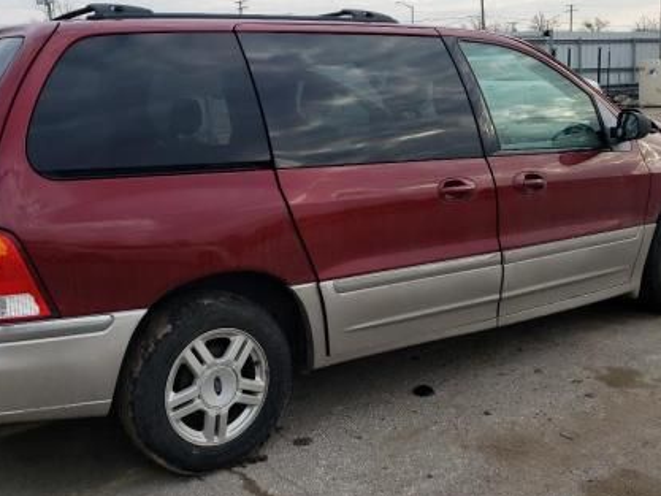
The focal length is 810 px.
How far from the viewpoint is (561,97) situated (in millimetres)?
4379

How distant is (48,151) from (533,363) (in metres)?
2.76

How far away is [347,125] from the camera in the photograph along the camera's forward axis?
347 centimetres

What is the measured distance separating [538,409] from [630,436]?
43cm

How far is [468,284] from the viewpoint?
12.5ft

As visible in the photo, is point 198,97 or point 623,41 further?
point 623,41

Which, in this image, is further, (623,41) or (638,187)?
(623,41)

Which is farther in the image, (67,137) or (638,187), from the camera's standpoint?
(638,187)

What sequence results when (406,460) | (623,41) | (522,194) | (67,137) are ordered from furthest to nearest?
(623,41) → (522,194) → (406,460) → (67,137)

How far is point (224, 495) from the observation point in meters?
3.07

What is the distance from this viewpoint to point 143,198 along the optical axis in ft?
9.42

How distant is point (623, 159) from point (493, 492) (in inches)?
88.3

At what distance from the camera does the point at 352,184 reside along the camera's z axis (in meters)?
3.38

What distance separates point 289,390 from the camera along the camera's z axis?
3338 millimetres

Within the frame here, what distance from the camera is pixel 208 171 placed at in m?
3.05

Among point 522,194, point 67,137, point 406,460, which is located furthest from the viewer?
point 522,194

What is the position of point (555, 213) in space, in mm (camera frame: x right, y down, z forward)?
(1134, -178, 4147)

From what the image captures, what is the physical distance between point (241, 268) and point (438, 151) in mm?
1164

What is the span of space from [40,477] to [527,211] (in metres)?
2.51

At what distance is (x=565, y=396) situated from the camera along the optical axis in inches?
155

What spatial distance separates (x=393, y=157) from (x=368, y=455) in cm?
127

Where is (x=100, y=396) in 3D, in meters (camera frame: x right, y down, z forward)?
(-0.82, 0.53, 2.90)

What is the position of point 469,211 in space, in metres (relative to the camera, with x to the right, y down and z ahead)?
(0.64, -0.17, 3.75)
